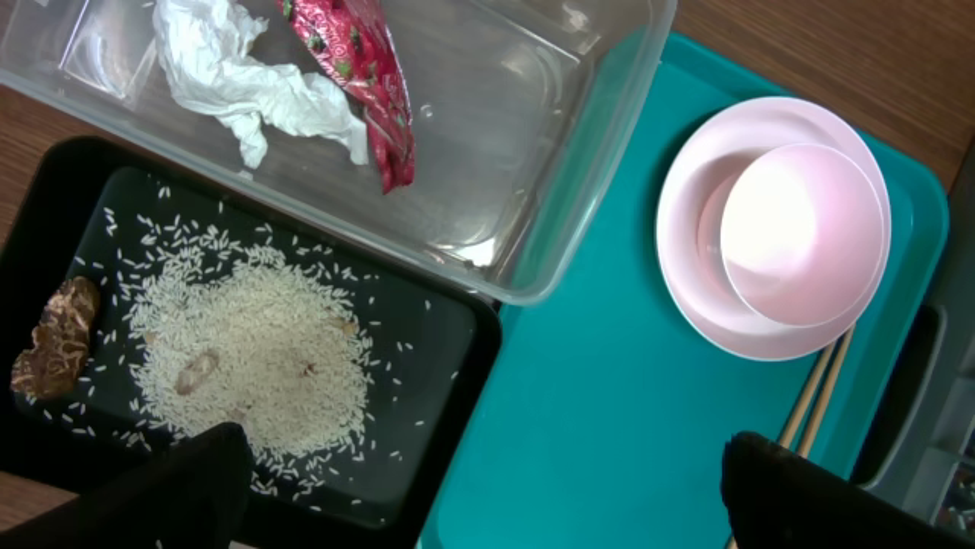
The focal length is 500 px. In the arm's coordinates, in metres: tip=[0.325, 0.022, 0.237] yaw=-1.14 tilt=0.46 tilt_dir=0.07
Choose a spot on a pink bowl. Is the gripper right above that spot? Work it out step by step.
Pink bowl: pixel (803, 215)
Going straight down, the gripper lands at: (425, 314)
Offset right in the image ≈ 0.275 m
Offset up in the image ≈ 0.074 m
Image right, in the arm's axes = (cos(yaw), sin(yaw)) = (cos(-1.14), sin(-1.14)) = (0.418, -0.909)
Image up, in the arm's axes = (-sin(yaw), cos(yaw)) = (0.909, 0.418)
Move = offset right × image right + offset up × image up = 0.275 × (0.418, -0.909) + 0.074 × (0.909, 0.418) = (0.182, -0.219) m
Target = tip + move = (0.325, 0.022) + (0.182, -0.219) = (0.507, -0.197) m
Length of the move = √(0.182² + (-0.219)²) = 0.285 m
Lined up (within 0.02 m)? 0.285 ≥ 0.02, so no
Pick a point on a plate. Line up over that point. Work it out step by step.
Plate: pixel (770, 122)
Going straight down, the gripper lands at: (425, 314)
Offset right in the image ≈ 0.242 m
Offset up in the image ≈ 0.138 m
Image right, in the arm's axes = (cos(yaw), sin(yaw)) = (cos(-1.14), sin(-1.14)) = (0.418, -0.909)
Image up, in the arm's axes = (-sin(yaw), cos(yaw)) = (0.909, 0.418)
Move = offset right × image right + offset up × image up = 0.242 × (0.418, -0.909) + 0.138 × (0.909, 0.418) = (0.227, -0.162) m
Target = tip + move = (0.325, 0.022) + (0.227, -0.162) = (0.552, -0.140) m
Length of the move = √(0.227² + (-0.162)²) = 0.279 m
Lined up before moving (within 0.02 m)? 0.279 ≥ 0.02, so no
